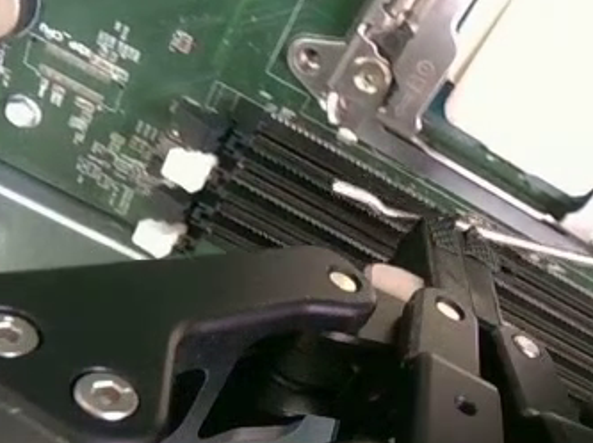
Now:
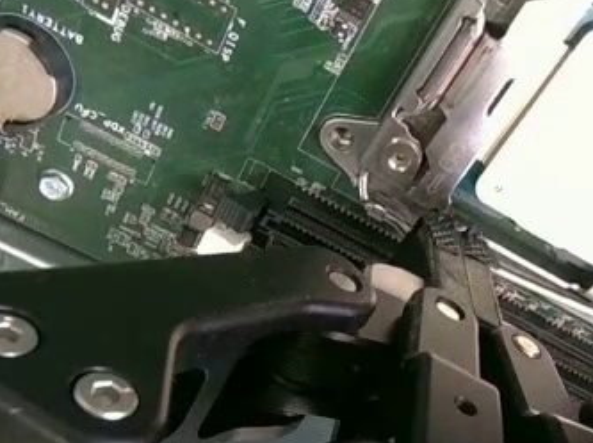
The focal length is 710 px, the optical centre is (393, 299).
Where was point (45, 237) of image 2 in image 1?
[13, 168]
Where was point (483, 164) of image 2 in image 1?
[452, 84]
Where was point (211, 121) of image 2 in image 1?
[177, 43]
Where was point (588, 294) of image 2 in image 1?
[562, 226]
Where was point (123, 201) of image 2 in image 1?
[92, 130]
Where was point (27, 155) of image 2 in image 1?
out of view
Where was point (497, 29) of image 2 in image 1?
out of view
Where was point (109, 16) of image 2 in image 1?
out of view
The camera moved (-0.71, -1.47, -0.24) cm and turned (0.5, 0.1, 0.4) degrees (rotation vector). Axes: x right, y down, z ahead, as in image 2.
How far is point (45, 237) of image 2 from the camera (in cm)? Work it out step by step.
Match in image 1: (13, 168)
Lens distortion: small
With the camera's turn undone = (13, 168) rotated by (-0.5, -0.1, -0.4) degrees = (11, 177)
Disparity in y = 177 - 237 = -60 px
Pixels from centre = 177 - 299 = -122 px
Depth = (focal length * move down - pixels from centre * move ahead) / disparity = (710 * (-1.47) - (-122) * (-0.24)) / (-60) = (-1043.7 - 29.28) / (-60) = -1072.98 / (-60) = 17.9 cm
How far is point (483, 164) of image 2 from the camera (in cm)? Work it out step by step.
Match in image 1: (452, 84)
Lens distortion: small
With the camera's turn undone = (452, 84) rotated by (-0.5, -0.1, -0.4) degrees = (449, 90)
Disparity in y = 90 - 164 = -74 px
Pixels from centre = 90 - 299 = -209 px
Depth = (focal length * move down - pixels from centre * move ahead) / disparity = (710 * (-1.47) - (-209) * (-0.24)) / (-74) = (-1043.7 - 50.16) / (-74) = -1093.86 / (-74) = 14.8 cm
